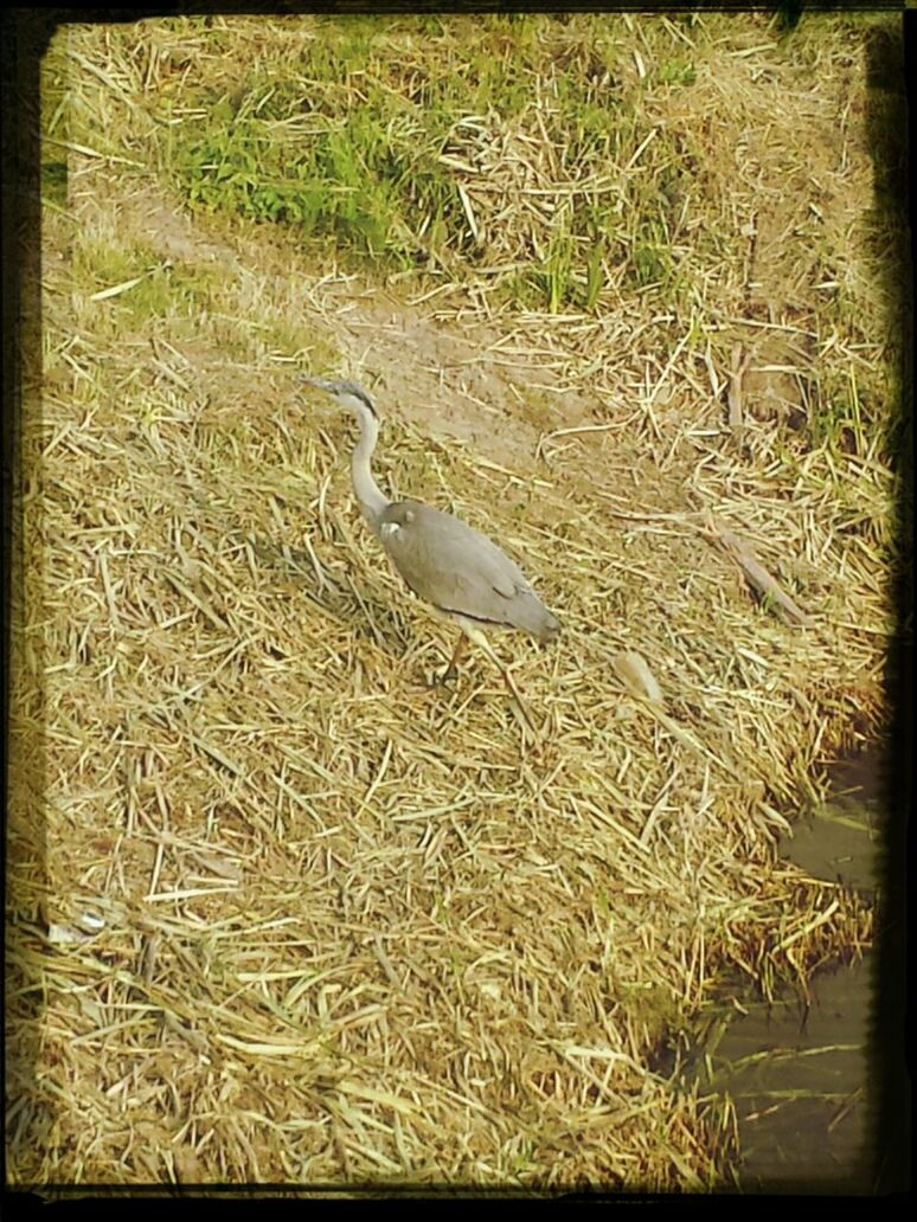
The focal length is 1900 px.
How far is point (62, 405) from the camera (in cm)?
423.1
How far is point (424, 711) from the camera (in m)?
4.226
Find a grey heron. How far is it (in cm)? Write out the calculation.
Location: (442, 552)
Opposite edges: (302, 374), (532, 728)
Span in pixels = √((532 - 302)² + (728 - 374)²) = 422 px
Real span ≈ 94.0 cm
Depth = focal length · real span / span in pixels = 1900 · 94.0 / 422 = 423.2 cm
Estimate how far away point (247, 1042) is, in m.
4.161
